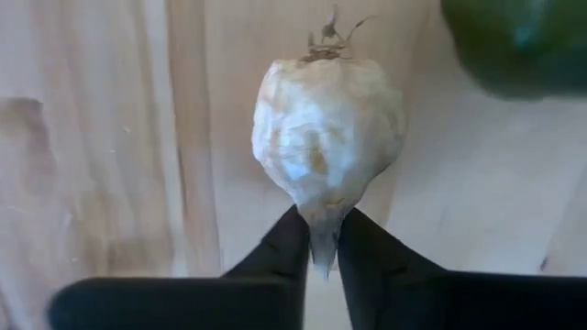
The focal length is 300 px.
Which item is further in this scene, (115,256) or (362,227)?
(115,256)

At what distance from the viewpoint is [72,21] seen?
9.2 cm

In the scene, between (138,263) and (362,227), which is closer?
(362,227)

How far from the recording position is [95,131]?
0.344ft

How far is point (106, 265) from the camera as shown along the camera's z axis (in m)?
0.12

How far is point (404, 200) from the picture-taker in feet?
0.42

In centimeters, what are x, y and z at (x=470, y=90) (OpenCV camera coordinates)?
(6.8, -3.0, 11.5)

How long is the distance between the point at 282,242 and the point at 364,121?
39 mm

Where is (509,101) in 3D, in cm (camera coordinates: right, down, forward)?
(8.6, -2.7, 11.8)

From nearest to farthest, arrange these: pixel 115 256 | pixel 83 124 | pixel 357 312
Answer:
pixel 357 312 → pixel 83 124 → pixel 115 256

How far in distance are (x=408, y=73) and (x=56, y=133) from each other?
0.421ft

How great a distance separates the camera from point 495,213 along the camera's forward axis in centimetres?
13.8

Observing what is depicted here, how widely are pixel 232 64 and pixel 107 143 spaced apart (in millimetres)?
54

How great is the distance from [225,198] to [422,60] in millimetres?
92

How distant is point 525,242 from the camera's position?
147 millimetres

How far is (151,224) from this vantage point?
0.12 meters

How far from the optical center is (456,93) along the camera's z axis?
0.376ft
